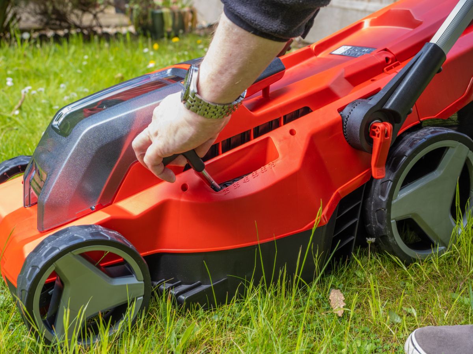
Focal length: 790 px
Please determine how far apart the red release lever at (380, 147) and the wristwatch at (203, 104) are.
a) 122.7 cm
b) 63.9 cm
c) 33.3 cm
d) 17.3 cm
c) 33.3 cm
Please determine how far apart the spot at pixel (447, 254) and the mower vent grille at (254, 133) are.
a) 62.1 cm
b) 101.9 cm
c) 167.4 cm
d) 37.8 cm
d) 37.8 cm
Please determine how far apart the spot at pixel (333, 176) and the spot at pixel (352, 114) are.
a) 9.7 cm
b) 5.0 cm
a) 9.7 cm
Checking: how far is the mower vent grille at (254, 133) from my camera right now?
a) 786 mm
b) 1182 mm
b) 1182 mm
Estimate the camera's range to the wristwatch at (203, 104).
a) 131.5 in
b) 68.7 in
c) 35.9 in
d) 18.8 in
c) 35.9 in
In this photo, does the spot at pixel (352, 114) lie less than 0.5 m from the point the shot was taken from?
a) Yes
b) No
b) No
